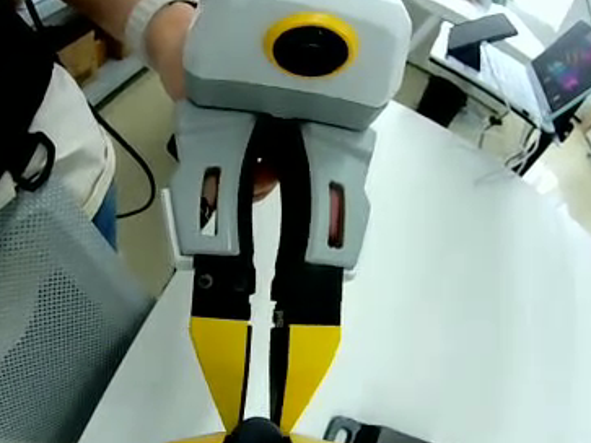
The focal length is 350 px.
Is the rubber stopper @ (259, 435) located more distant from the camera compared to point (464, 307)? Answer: no
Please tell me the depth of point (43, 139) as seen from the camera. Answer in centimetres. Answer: That's 17.0 centimetres.
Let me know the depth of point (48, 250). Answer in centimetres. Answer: It's roughly 19.5 centimetres from the lens.
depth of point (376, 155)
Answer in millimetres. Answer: 466 millimetres.
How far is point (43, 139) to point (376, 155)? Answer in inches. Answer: It's about 15.8 inches.
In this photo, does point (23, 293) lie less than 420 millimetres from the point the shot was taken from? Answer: yes
